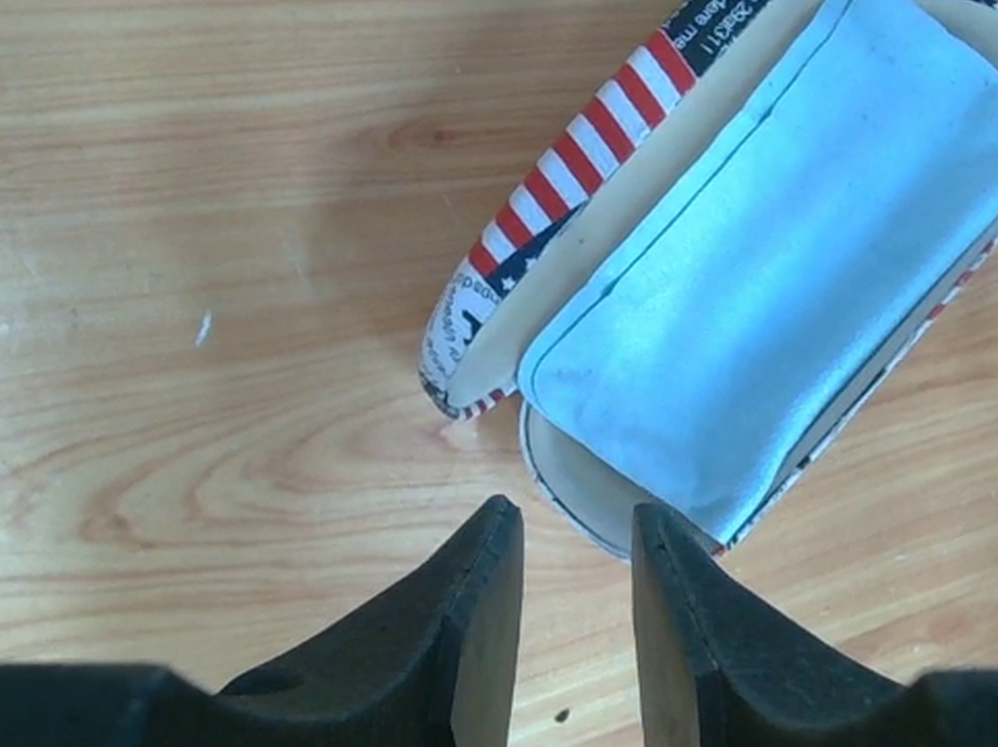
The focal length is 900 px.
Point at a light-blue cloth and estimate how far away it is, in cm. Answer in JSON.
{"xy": [878, 154], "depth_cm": 20.8}
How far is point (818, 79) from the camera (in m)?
0.208
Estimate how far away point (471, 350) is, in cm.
16.4
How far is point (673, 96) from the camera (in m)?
0.154
